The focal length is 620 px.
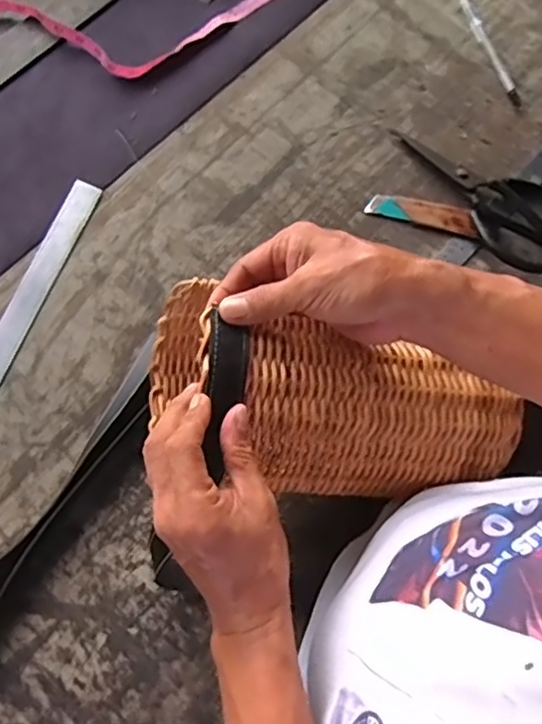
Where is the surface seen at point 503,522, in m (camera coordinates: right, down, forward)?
(0.117, 0.082, 0.335)

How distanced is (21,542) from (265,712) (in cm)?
30.1

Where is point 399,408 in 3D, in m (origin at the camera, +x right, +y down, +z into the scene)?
(0.085, 0.031, 0.438)

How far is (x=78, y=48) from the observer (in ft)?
2.16

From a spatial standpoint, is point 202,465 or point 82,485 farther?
point 82,485

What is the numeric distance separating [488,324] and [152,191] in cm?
39.3

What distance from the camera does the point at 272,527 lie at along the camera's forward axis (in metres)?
0.36

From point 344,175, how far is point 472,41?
0.783 feet

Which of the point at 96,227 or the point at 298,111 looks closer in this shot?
the point at 96,227

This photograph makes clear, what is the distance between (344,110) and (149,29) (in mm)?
246

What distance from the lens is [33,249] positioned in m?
0.59

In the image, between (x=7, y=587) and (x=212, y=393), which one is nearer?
(x=212, y=393)

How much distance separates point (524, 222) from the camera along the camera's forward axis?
670 mm

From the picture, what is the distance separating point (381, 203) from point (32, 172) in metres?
0.37

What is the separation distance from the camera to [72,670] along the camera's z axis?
0.51 metres

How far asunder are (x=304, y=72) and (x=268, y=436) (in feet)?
1.57

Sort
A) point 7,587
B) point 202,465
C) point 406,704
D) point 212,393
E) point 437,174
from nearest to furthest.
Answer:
point 406,704 < point 202,465 < point 212,393 < point 7,587 < point 437,174

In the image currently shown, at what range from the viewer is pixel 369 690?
12.47 inches

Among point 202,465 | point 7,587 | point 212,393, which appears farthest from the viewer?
point 7,587

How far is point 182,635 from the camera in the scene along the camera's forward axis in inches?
20.94

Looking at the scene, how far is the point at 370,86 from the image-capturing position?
2.305 feet

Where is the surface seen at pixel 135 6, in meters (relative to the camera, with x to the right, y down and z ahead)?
(-0.163, -0.418, 0.703)

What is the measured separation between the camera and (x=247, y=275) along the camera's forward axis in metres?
0.41
